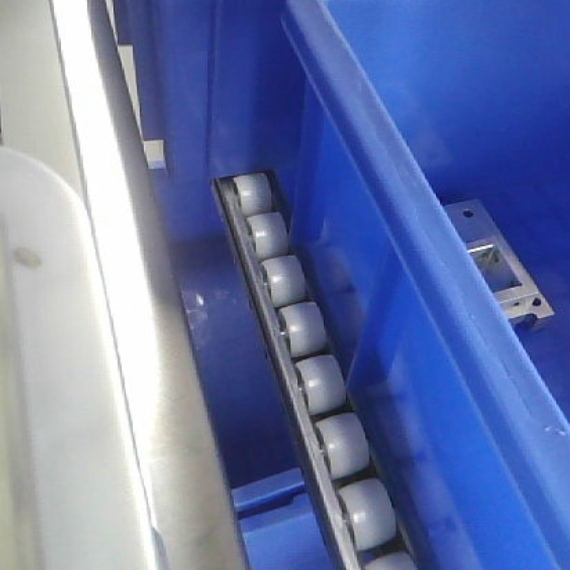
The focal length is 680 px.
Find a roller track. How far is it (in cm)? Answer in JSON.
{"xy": [313, 377], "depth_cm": 39.2}
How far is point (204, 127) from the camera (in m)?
0.440
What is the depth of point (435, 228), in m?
0.232
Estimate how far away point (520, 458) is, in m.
0.189
